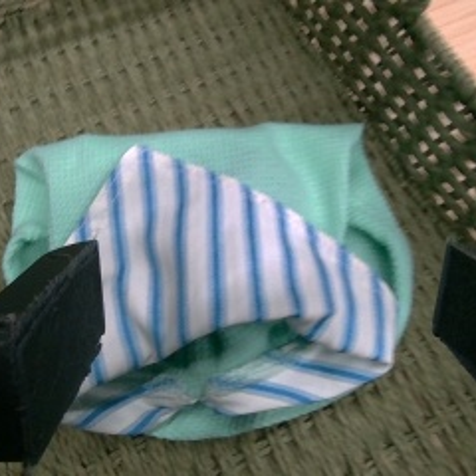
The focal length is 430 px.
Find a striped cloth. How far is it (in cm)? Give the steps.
Location: (219, 262)
Edges: (231, 412), (234, 180)
Span in the image = sqrt((234 - 231)**2 + (412 - 180)**2) = 232 px
Physical span ~ 9.0 cm
Depth = focal length * physical span / span in the image = 430 * 9.0 / 232 = 16.7 cm
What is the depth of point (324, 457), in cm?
17.8
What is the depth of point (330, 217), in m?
0.19
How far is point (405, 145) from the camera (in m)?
0.21
